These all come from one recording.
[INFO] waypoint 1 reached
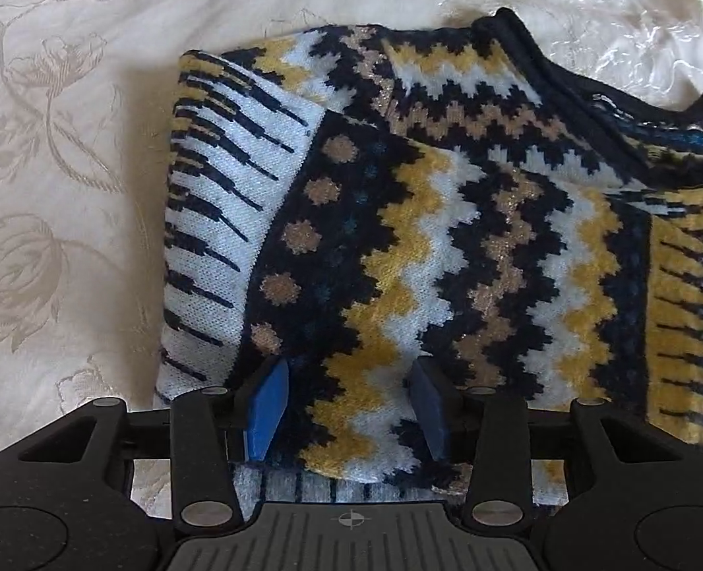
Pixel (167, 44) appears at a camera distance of 19.0 centimetres.
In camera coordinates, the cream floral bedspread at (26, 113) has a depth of 16.4 centimetres.
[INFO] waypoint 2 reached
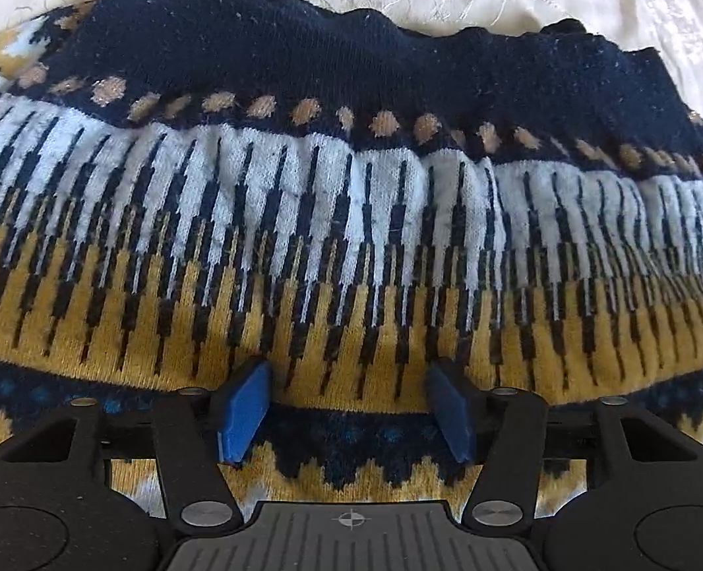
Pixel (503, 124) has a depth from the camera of 17.5 centimetres.
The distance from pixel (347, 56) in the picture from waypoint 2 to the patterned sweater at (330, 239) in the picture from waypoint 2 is 7.7 centimetres.
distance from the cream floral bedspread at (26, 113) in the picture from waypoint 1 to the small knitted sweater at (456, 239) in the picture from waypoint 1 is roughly 18.1 centimetres
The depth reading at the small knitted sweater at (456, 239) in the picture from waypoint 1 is 16.3 centimetres.
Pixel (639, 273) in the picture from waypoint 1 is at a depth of 16.7 centimetres.
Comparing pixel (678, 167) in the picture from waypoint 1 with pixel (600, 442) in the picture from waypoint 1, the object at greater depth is pixel (678, 167) in the picture from waypoint 1.
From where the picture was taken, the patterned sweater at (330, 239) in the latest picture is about 15.1 centimetres away.
